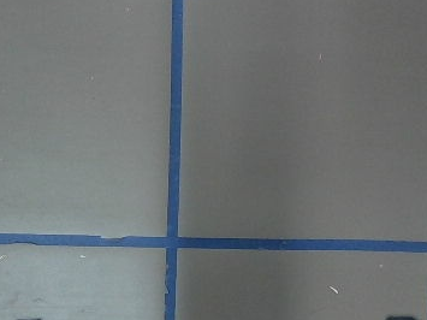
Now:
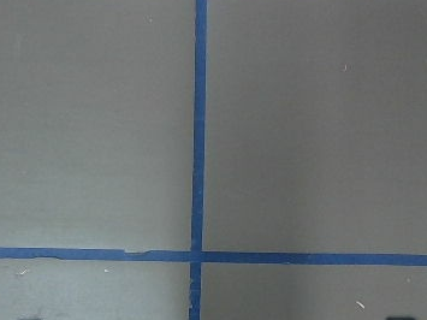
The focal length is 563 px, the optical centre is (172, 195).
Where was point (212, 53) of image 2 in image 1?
[188, 41]
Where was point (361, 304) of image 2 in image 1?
[334, 289]
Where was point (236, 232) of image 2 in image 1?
[211, 219]
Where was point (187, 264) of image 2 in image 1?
[163, 249]
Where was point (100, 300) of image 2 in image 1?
[77, 285]
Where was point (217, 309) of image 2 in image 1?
[192, 295]
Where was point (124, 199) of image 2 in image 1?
[101, 185]
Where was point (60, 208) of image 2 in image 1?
[37, 194]
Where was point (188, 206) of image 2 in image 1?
[164, 192]
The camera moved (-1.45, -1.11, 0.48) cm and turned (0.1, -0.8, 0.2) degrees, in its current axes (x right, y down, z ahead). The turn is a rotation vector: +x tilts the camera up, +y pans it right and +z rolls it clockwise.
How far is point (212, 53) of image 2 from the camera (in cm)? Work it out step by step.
In image 1: (188, 41)
Lens distortion: small
Without the rotation = (188, 41) rotated by (-0.1, 0.8, -0.2) degrees = (195, 42)
Disparity in x = 195 - 212 = -17 px
Pixels from centre = 195 - 172 = 23 px
Depth = (focal length * move right - pixels from centre * move ahead) / disparity = (563 * (-1.45) - 23 * 0.48) / (-17) = (-816.35 - 11.04) / (-17) = -827.39 / (-17) = 48.7 cm
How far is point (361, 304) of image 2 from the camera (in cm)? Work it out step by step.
In image 1: (334, 289)
Lens distortion: small
Without the rotation = (334, 289) rotated by (-0.1, 0.8, -0.2) degrees = (343, 290)
Disparity in x = 343 - 361 = -18 px
Pixels from centre = 343 - 172 = 171 px
Depth = (focal length * move right - pixels from centre * move ahead) / disparity = (563 * (-1.45) - 171 * 0.48) / (-18) = (-816.35 - 82.08) / (-18) = -898.43 / (-18) = 49.9 cm
